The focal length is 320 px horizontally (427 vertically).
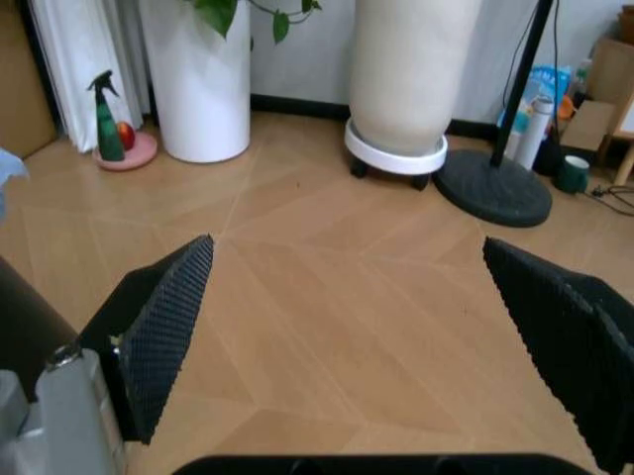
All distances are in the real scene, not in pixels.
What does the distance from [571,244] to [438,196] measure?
0.434 m

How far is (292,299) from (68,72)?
3.281 feet

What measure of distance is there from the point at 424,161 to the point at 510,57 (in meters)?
0.726

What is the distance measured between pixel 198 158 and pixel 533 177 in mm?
1293

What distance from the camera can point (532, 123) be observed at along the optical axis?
51.73 inches

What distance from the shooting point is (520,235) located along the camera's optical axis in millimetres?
1062

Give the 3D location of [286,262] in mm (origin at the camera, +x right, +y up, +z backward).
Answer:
(-78, -48, -889)

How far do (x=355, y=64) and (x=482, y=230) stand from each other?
0.608m

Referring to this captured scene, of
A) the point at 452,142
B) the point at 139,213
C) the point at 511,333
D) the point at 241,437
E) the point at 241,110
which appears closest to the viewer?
the point at 241,437

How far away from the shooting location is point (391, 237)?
3.301 ft

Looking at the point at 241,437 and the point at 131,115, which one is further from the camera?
the point at 131,115

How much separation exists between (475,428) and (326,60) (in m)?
1.311

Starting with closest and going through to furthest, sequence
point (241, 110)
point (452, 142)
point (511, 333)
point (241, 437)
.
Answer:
point (241, 437), point (511, 333), point (241, 110), point (452, 142)

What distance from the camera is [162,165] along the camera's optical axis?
46.72 inches

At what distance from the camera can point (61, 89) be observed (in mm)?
1120

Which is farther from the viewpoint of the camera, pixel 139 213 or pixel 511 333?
pixel 139 213

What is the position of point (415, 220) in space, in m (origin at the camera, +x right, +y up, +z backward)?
(0.339, 0.049, -1.078)

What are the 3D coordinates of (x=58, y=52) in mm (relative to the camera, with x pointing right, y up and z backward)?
(-857, 468, -1062)

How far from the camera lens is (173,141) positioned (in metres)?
1.186

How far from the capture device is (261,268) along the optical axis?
2.852 ft

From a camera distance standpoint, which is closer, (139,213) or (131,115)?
(139,213)

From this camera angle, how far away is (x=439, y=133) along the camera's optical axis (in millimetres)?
1122

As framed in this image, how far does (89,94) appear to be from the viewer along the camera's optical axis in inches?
44.91
